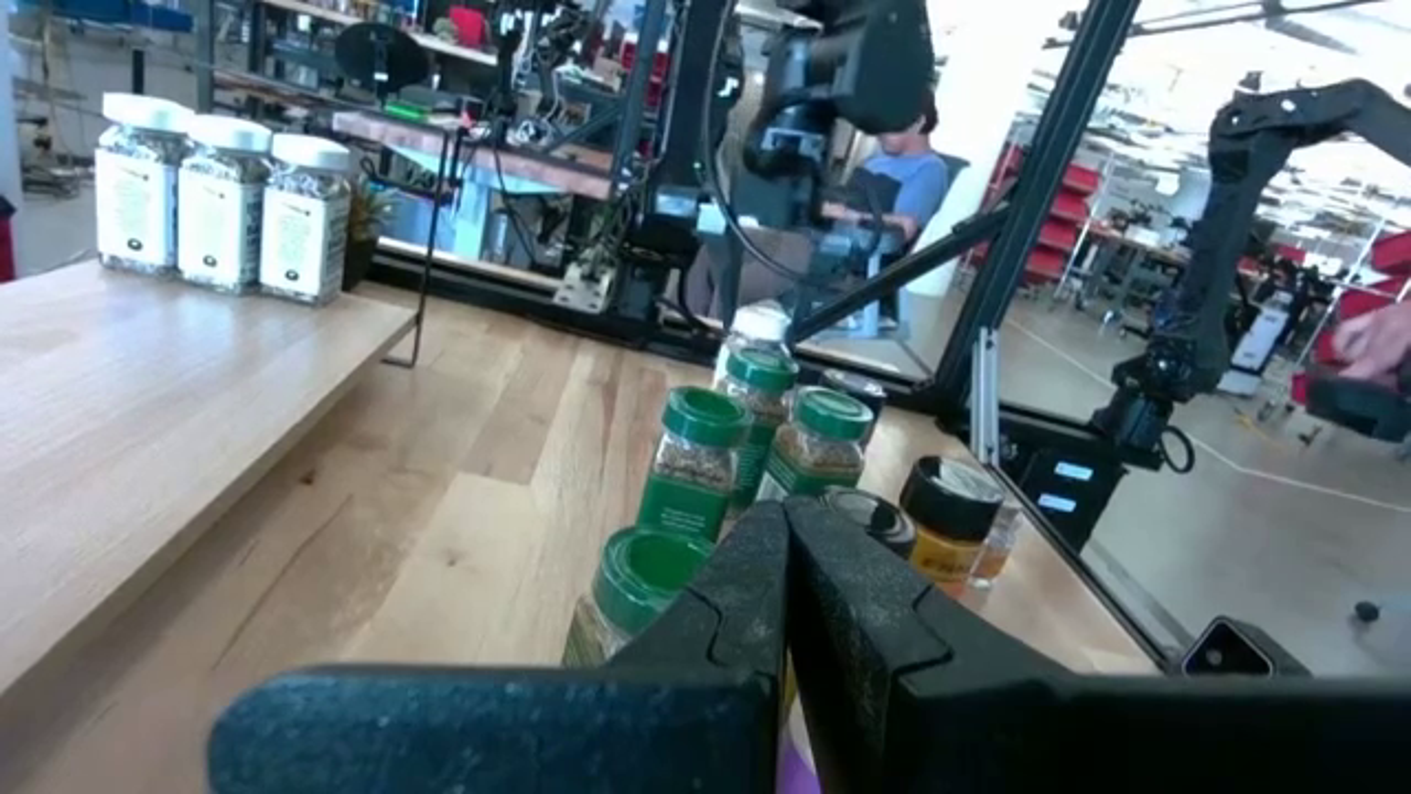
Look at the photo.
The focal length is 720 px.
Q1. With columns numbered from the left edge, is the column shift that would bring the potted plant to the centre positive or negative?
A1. Positive

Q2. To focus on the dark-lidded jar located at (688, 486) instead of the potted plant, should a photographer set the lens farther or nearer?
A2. Nearer

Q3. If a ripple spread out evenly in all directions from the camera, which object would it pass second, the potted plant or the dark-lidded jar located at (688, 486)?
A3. The potted plant

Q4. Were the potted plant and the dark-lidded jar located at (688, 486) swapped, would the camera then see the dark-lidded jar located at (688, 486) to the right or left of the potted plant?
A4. Left

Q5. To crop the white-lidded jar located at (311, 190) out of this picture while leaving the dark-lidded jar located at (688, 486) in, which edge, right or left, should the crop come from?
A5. Left

